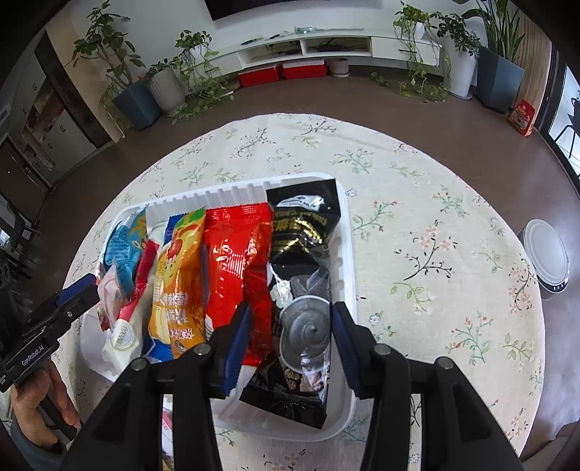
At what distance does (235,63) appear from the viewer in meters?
1.270

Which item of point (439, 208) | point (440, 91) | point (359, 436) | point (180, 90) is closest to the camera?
point (359, 436)

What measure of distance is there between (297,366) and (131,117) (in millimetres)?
2623

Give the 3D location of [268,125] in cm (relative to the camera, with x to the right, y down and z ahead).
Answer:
(-3.0, -16.4, 25.6)

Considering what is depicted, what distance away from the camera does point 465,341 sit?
0.374ft

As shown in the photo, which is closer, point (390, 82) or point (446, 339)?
point (446, 339)

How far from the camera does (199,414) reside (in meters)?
0.046

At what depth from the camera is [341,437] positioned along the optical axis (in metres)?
0.105

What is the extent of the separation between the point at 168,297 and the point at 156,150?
5.841 feet

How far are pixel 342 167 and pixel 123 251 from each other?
222mm

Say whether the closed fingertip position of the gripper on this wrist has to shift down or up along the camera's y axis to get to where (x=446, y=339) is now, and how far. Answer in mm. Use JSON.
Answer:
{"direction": "down", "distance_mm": 26}

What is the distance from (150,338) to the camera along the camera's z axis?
0.477ft

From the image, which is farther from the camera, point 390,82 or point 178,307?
point 390,82

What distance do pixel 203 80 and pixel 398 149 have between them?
6.311 feet

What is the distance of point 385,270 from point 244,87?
6.978ft

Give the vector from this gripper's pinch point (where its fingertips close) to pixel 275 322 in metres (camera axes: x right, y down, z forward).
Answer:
(-0.009, -0.002, -0.026)

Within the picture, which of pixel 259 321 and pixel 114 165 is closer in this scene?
pixel 259 321

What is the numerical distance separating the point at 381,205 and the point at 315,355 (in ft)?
0.452

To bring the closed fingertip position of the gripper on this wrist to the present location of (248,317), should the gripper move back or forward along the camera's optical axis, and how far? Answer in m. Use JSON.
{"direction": "back", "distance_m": 0.024}

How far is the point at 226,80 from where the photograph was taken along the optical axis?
1423 millimetres

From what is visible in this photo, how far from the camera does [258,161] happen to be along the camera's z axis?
23.1 centimetres

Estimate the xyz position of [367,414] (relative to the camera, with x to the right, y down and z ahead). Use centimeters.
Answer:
(4.9, 10.6, 11.0)

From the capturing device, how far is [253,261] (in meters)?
0.131

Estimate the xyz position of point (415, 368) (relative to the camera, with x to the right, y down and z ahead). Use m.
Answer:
(0.047, 0.044, 0.066)

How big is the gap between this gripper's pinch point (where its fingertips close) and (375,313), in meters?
0.058

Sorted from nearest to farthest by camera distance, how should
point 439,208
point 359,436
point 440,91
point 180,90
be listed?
point 359,436 < point 439,208 < point 440,91 < point 180,90

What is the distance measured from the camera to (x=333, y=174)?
20.4 cm
